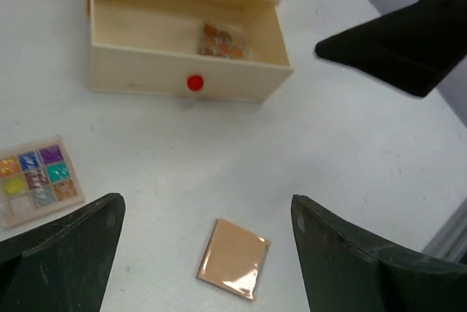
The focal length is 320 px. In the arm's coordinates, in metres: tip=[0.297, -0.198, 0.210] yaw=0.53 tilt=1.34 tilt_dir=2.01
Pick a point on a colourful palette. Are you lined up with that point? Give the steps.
Colourful palette: pixel (34, 180)
Where the gripper would land if lowered straight down: (139, 260)
Offset right in the picture: about -0.106 m
Offset up in the picture: about 0.066 m
Picture right, in the arm's axes = (cos(yaw), sin(yaw)) = (cos(0.53), sin(0.53)) = (0.863, 0.506)
Picture up, in the arm's axes = (-sin(yaw), cos(yaw)) = (-0.506, 0.863)
Move = offset right * picture right + offset up * picture up = -0.106 * (0.863, 0.506) + 0.066 * (-0.506, 0.863) = (-0.125, 0.003) m
Goal = tip + move = (0.297, -0.198) + (-0.125, 0.003) = (0.172, -0.195) m
Length of the move = sqrt((-0.125)^2 + 0.003^2) = 0.125 m
Lined up (within 0.02 m)? 0.125 >= 0.02, so no
